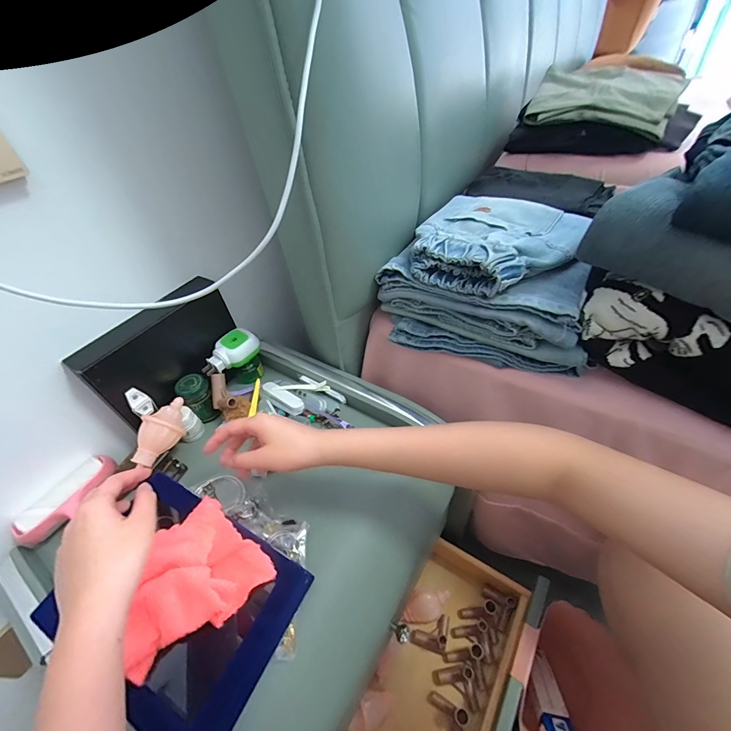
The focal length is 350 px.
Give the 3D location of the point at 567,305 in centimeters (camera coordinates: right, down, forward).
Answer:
(21.6, -6.4, 37.3)

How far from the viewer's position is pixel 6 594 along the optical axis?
0.376 metres

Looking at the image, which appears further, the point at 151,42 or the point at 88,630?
the point at 151,42

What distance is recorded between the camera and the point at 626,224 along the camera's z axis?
1.023 feet

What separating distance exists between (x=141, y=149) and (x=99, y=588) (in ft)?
1.424

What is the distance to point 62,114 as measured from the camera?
0.340m

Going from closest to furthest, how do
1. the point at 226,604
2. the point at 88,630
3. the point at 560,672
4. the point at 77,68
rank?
the point at 88,630 < the point at 226,604 < the point at 77,68 < the point at 560,672

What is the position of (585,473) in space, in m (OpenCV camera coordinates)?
(0.169, 0.083, 0.267)

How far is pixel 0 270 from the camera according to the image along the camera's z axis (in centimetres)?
35.3

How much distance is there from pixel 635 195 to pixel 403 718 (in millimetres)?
736

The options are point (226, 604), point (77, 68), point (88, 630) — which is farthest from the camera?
point (77, 68)

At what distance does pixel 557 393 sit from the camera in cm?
41.2

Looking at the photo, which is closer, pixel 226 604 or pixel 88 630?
pixel 88 630

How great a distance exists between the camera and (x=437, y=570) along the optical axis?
0.649m

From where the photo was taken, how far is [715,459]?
352 mm

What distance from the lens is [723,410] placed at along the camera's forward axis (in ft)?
1.116

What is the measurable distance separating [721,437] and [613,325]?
153 millimetres

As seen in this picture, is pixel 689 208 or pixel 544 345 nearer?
pixel 689 208

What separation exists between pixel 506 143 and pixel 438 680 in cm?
95.5

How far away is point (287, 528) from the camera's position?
401mm

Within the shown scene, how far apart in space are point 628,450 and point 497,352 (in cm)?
17.8

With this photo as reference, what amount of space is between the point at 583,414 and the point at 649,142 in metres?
0.525

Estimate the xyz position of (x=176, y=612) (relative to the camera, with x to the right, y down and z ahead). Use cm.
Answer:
(-15.8, 20.6, 29.1)
